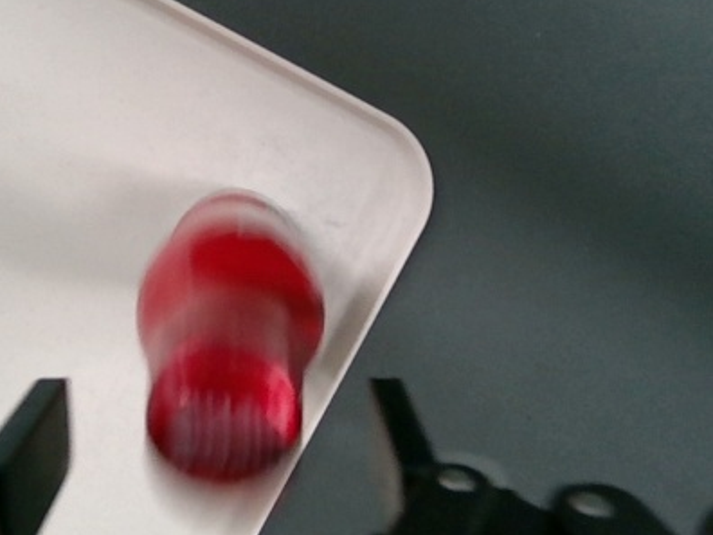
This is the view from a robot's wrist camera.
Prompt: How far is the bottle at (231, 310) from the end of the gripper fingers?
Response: Approx. 30 mm.

